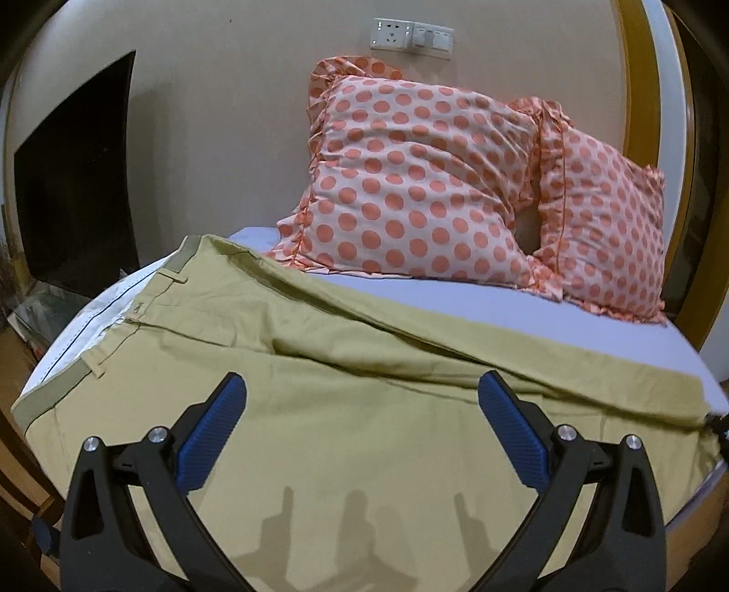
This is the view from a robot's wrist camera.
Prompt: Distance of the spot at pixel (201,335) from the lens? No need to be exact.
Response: ~0.25 m

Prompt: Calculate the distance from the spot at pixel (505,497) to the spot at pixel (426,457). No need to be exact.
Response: ~0.07 m

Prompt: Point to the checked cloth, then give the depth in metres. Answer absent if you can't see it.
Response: absent

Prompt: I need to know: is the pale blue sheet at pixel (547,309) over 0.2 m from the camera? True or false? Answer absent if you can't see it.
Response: true

